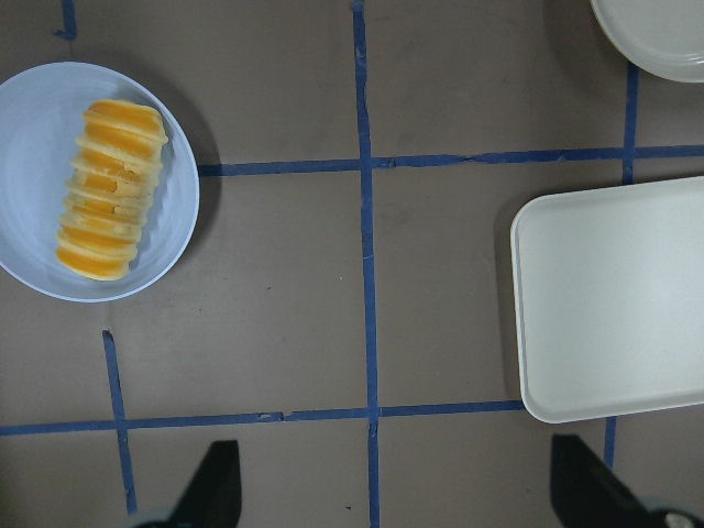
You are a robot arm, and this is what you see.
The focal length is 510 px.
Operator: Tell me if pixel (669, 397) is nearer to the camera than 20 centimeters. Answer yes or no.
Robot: No.
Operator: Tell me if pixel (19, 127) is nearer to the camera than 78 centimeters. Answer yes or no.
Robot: Yes.
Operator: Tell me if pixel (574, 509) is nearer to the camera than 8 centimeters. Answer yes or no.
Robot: No.
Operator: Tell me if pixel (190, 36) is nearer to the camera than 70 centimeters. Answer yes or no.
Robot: Yes.
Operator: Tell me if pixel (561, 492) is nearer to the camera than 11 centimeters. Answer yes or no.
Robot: No.
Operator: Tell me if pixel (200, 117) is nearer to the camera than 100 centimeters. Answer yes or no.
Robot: Yes.
